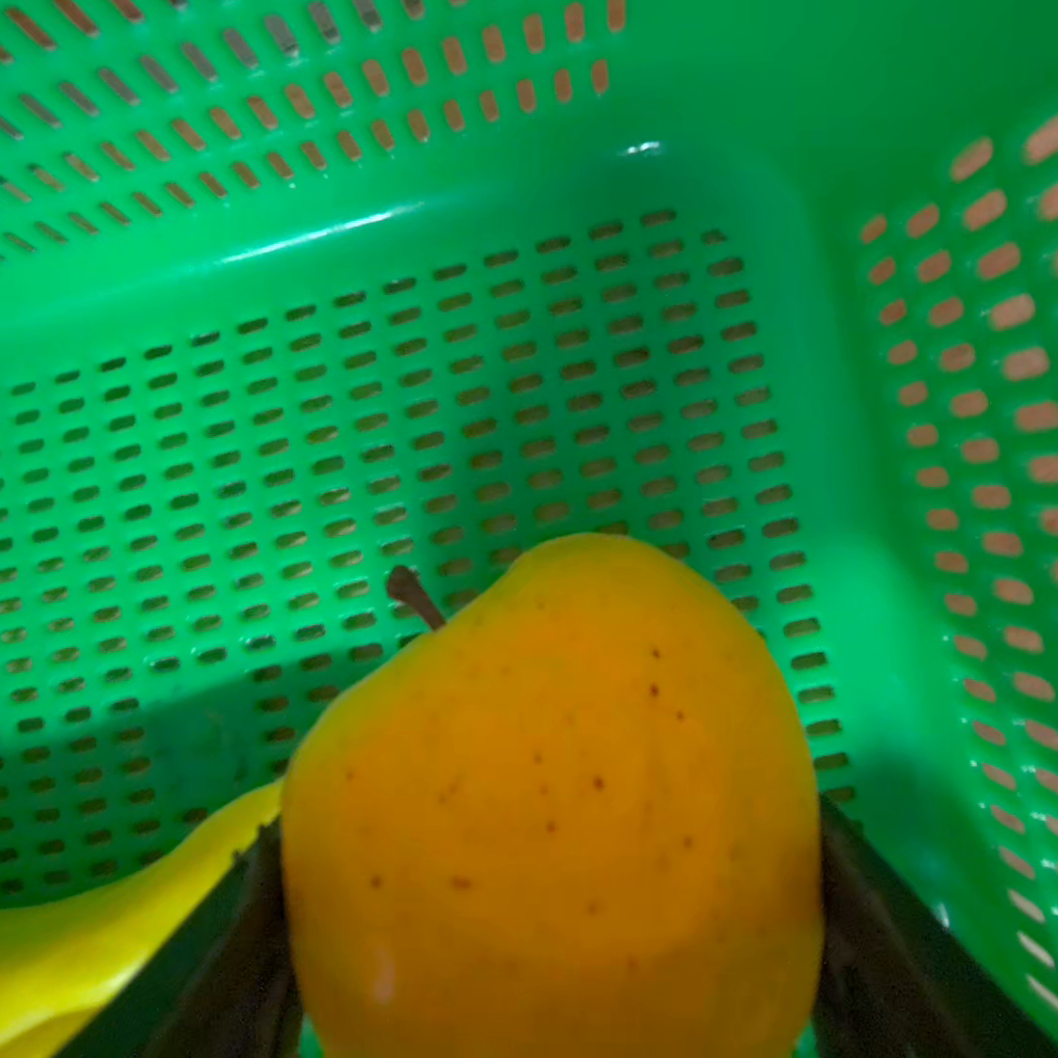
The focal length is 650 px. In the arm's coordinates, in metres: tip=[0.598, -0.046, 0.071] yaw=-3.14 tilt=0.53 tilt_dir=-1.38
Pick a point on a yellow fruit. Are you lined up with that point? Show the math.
Yellow fruit: pixel (551, 799)
Where the gripper would land: (565, 838)
Gap right in the picture: about 0.000 m
Gap up in the picture: about 0.015 m
Picture right, in the arm's axes = (cos(yaw), sin(yaw)) = (cos(-3.14), sin(-3.14)) = (-1.000, -0.002)
Picture up, in the arm's axes = (-sin(yaw), cos(yaw)) = (0.002, -1.000)
Move = gap right * picture right + gap up * picture up = 0.000 * (-1.000, -0.002) + 0.015 * (0.002, -1.000) = (0.000, -0.015) m
Goal = tip + move = (0.598, -0.046) + (0.000, -0.015) = (0.598, -0.061) m
Distance to move = sqrt(0.000^2 + (-0.015)^2) = 0.015 m
Lined up (within 0.02 m)? 0.015 < 0.02, so yes
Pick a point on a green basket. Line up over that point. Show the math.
Green basket: pixel (930, 259)
Where the gripper would land: (565, 838)
Gap right in the picture: about 0.060 m
Gap up in the picture: about 0.085 m
Picture right, in the arm's axes = (cos(yaw), sin(yaw)) = (cos(-3.14), sin(-3.14)) = (-1.000, -0.002)
Picture up, in the arm's axes = (-sin(yaw), cos(yaw)) = (0.002, -1.000)
Move = gap right * picture right + gap up * picture up = 0.060 * (-1.000, -0.002) + 0.085 * (0.002, -1.000) = (-0.060, -0.085) m
Goal = tip + move = (0.598, -0.046) + (-0.060, -0.085) = (0.538, -0.131) m
Distance to move = sqrt((-0.060)^2 + (-0.085)^2) = 0.104 m
Already lined up (within 0.02 m)? 0.104 >= 0.02, so no
